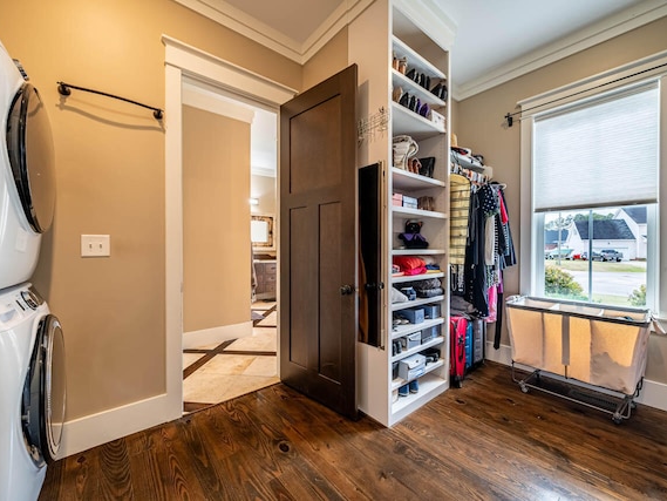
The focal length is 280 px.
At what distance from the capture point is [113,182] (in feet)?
5.28

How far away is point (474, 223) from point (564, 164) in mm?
959

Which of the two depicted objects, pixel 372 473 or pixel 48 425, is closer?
pixel 48 425

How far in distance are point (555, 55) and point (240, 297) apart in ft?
12.7

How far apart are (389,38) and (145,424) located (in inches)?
110

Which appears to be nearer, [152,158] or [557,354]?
[152,158]

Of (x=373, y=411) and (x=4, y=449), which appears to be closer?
(x=4, y=449)

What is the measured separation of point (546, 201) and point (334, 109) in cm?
206

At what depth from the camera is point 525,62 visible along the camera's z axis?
8.47 ft

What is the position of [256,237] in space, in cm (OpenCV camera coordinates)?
(-170, -28, 619)

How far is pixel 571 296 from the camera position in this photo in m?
2.47

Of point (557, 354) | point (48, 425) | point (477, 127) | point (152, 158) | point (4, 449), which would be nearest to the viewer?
point (4, 449)

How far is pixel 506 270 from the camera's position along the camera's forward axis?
109 inches

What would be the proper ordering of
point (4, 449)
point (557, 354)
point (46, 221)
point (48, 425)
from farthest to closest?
point (557, 354), point (46, 221), point (48, 425), point (4, 449)

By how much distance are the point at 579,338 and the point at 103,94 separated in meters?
3.40

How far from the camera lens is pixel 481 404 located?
6.74ft

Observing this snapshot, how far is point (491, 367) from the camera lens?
2683 mm

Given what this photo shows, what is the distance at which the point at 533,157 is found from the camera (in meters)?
2.61

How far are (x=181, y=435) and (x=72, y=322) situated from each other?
892 mm

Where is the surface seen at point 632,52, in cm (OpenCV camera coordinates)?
(217, -144, 212)

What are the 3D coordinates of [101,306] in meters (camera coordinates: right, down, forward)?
(-1.32, 0.32, 1.59)

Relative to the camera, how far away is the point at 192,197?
3050 mm

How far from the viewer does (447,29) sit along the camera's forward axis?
85.5 inches
